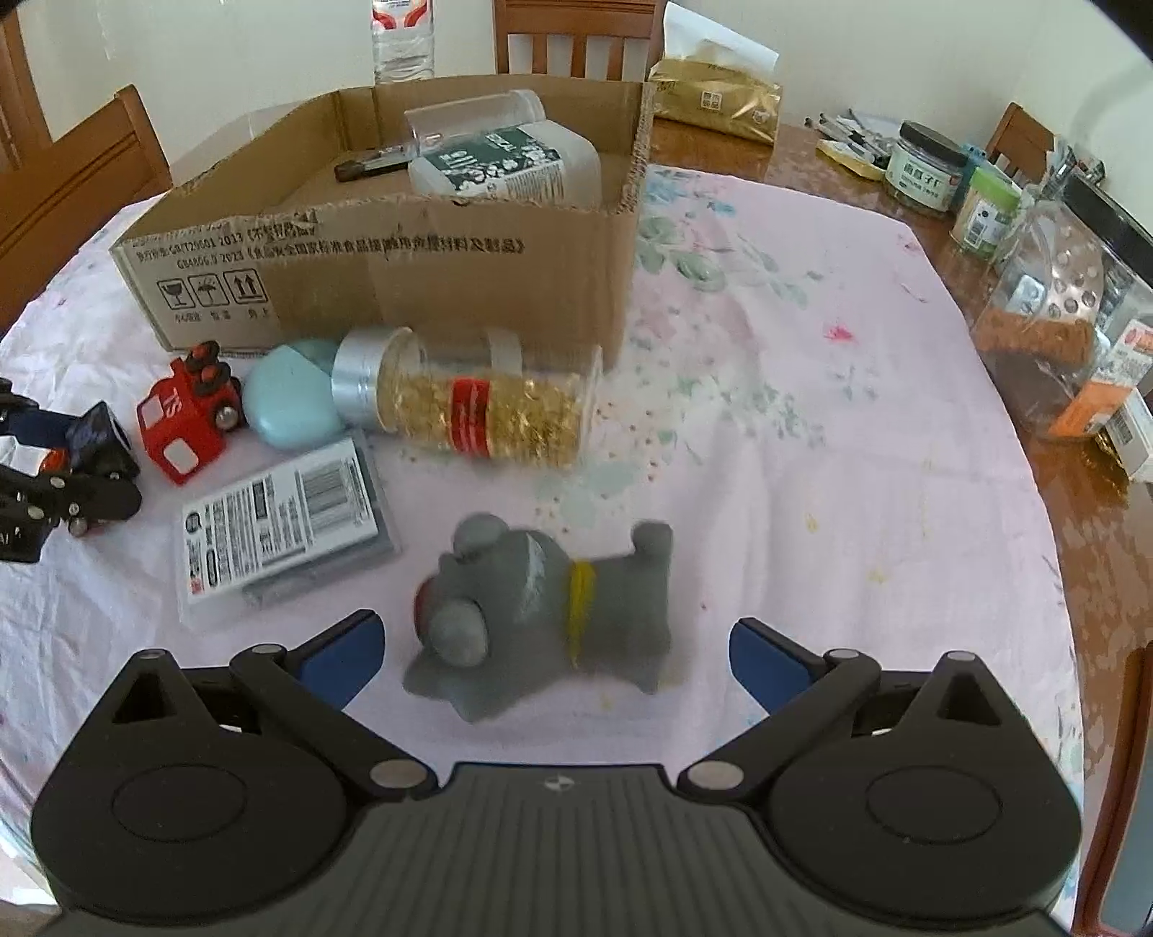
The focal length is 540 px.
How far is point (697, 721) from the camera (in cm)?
14.7
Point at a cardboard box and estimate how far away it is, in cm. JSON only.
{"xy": [266, 251], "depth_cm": 17.8}
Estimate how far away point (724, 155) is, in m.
0.384
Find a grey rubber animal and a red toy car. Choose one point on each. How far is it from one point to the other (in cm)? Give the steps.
Grey rubber animal: pixel (510, 616), depth ≈ 12.7 cm
Red toy car: pixel (186, 418), depth ≈ 17.8 cm
Offset in the image plane ≈ 15.1 cm
Depth offset = 17.8 - 12.7 = 5.1 cm
Straight-line distance = √(offset in the image plane² + depth offset²) = √(15.1² + 5.1²) = 15.9 cm
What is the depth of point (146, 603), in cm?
16.0
